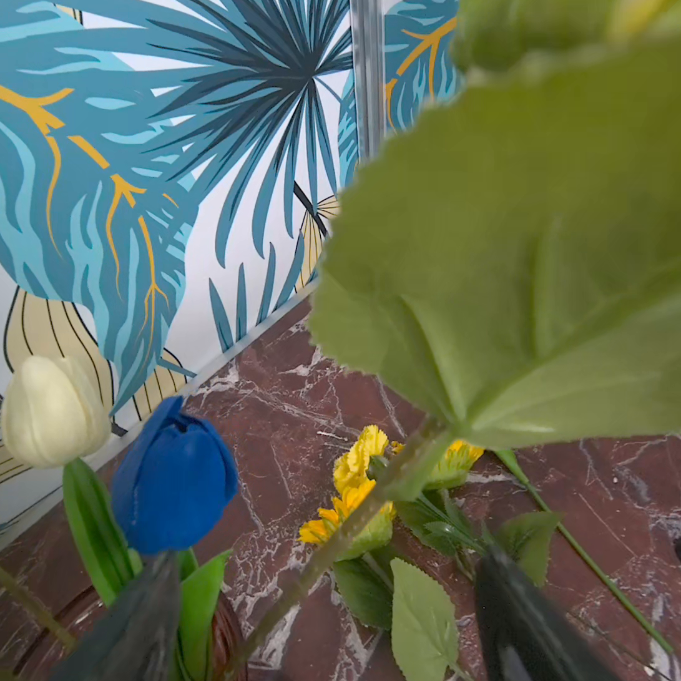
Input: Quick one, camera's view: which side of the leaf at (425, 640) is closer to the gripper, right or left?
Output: Left.
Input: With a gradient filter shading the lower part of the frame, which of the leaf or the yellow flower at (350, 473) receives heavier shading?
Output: The leaf.
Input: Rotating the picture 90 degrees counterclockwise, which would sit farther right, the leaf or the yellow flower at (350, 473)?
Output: The leaf.
